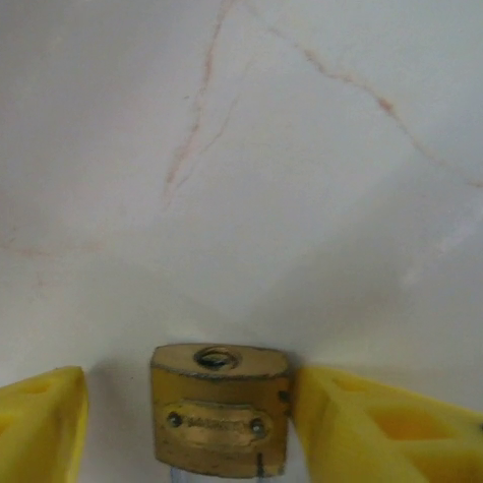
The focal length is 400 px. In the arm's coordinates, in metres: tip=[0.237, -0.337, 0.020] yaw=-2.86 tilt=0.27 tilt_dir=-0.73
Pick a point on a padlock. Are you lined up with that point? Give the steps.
Padlock: pixel (221, 397)
Going straight down, the gripper lands at: (193, 387)
Error right in the picture ≈ 0.007 m
Error up in the picture ≈ 0.005 m (as if seen from straight overhead; perspective puts the point's pixel below the landing spot)
Picture right, in the arm's axes = (cos(yaw), sin(yaw)) = (cos(-2.86), sin(-2.86)) = (-0.961, -0.278)
Picture up, in the arm's axes = (-sin(yaw), cos(yaw)) = (0.278, -0.961)
Move = error right × picture right + error up × picture up = 0.007 × (-0.961, -0.278) + 0.005 × (0.278, -0.961) = (-0.005, -0.007) m
Target = tip + move = (0.237, -0.337) + (-0.005, -0.007) = (0.232, -0.344) m
Length of the move = √((-0.005)² + (-0.007)²) = 0.009 m
Lined up (within 0.02 m)? 0.009 < 0.02, so yes
